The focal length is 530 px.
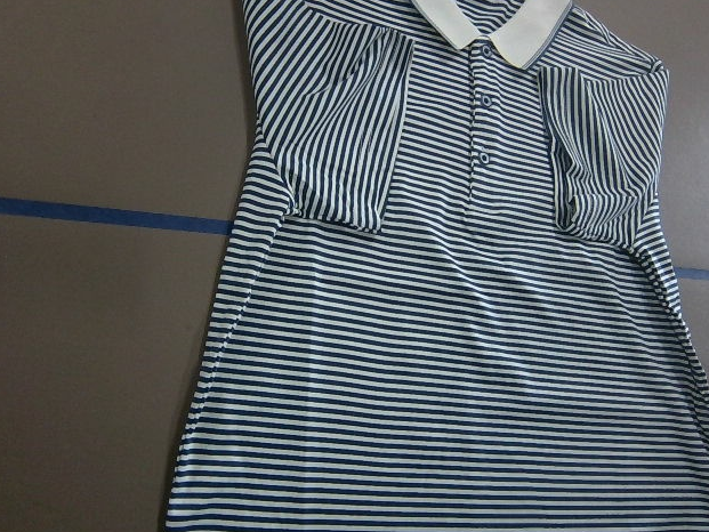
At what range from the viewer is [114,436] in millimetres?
308

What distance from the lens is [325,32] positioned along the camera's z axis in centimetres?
40.9

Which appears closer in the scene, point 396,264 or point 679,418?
point 396,264

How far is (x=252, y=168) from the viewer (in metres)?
0.36

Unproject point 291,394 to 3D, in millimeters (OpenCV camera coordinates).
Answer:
(-41, 84, 346)

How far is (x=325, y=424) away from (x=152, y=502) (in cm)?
11.3

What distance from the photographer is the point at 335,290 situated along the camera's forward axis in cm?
37.1

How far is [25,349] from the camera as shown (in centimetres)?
30.2

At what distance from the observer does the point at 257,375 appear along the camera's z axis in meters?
0.34

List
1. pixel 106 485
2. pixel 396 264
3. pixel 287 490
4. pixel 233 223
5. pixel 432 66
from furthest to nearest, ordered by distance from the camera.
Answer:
pixel 432 66, pixel 396 264, pixel 233 223, pixel 287 490, pixel 106 485

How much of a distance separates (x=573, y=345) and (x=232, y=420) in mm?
277

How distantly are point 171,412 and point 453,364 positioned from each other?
7.77 inches

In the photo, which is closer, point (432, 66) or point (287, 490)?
point (287, 490)

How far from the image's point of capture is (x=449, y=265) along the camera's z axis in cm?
40.1

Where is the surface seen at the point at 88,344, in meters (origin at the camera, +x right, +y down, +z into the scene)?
(-0.157, 0.046, 0.313)

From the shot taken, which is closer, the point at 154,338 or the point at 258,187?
the point at 154,338

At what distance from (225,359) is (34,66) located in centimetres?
22.1

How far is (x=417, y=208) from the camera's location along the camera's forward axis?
0.40m

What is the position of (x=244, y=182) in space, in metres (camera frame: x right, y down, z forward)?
(-0.075, -0.058, 0.364)

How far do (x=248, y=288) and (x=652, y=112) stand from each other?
16.59 inches

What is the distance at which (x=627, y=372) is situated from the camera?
44.6 centimetres

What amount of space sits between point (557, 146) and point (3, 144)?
0.42 m

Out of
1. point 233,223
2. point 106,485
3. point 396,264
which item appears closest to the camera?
point 106,485
